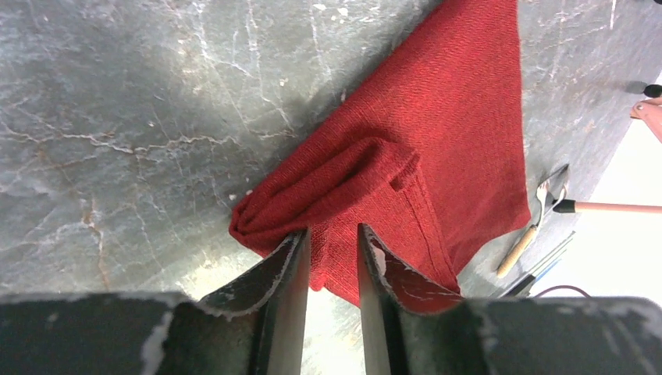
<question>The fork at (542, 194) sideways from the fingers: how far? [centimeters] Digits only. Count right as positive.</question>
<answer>25.0</answer>
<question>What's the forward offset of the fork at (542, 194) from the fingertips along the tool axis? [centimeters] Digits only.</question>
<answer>16.8</answer>
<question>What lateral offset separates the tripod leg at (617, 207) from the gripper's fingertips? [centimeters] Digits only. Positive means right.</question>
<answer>35.0</answer>
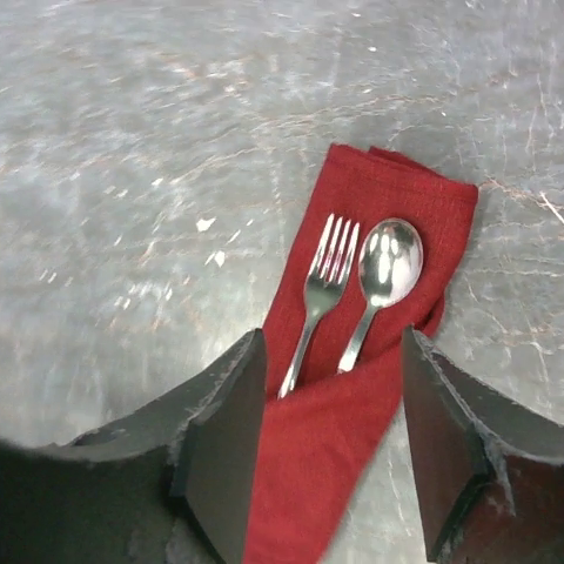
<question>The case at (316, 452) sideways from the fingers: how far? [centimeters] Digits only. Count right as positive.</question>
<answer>-1.1</answer>
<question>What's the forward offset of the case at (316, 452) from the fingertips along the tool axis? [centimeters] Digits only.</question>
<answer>2.5</answer>
